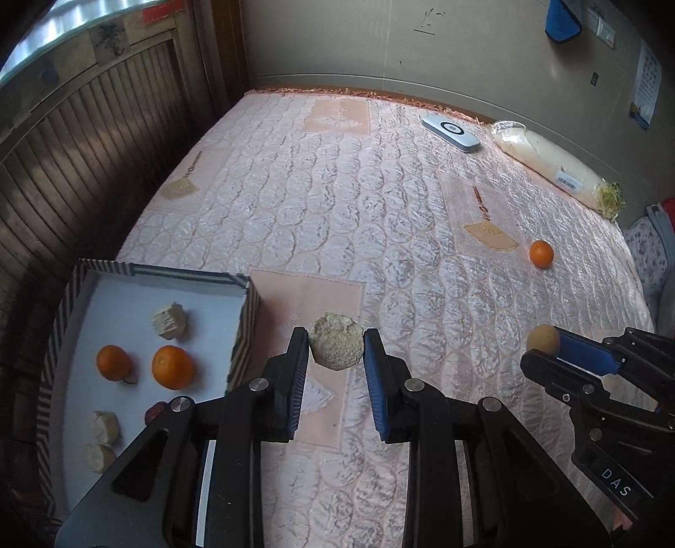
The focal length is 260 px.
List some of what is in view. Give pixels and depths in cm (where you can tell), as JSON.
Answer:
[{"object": "striped-rimmed tray", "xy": [249, 312], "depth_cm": 18.0}, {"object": "grey wall", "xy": [379, 37]}, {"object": "quilted pink bedspread", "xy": [337, 189], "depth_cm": 27.9}]

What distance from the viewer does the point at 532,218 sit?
0.275m

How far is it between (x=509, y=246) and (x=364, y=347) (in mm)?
240

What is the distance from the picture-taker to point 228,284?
0.193 metres

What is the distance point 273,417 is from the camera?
0.070m

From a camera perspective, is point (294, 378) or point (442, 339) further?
point (442, 339)

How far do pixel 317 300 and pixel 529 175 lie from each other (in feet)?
1.360

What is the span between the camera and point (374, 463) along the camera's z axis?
148 mm

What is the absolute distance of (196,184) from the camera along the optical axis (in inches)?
11.34

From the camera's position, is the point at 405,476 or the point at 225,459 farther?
the point at 405,476

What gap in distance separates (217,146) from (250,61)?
43.7cm

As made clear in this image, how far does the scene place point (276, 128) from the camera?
355mm

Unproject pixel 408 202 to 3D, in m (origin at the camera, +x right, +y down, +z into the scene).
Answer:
(0.083, -0.081, 0.275)

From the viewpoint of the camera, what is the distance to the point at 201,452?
6.0 cm

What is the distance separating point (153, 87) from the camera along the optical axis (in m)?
0.302

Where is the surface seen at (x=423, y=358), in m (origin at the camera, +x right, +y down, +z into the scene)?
(0.070, 0.064, 0.188)

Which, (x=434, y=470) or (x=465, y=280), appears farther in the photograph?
(x=465, y=280)

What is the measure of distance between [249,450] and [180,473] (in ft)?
0.068
